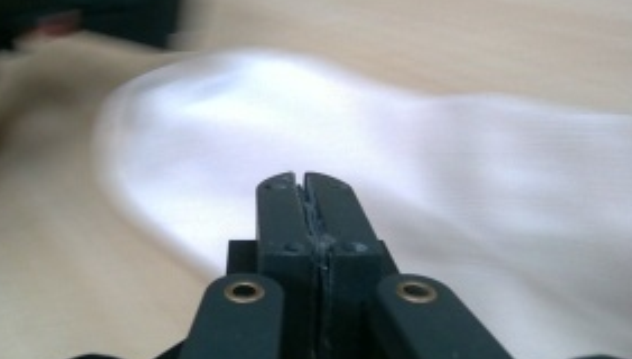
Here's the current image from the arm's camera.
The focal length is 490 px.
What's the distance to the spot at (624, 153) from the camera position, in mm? 140 mm.
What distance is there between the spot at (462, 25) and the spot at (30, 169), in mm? 182 mm.
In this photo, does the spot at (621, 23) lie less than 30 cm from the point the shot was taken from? Yep.
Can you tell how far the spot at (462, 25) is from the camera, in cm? 18.2 cm.
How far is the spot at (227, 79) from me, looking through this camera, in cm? 19.7 cm.
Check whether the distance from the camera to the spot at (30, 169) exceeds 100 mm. Yep.
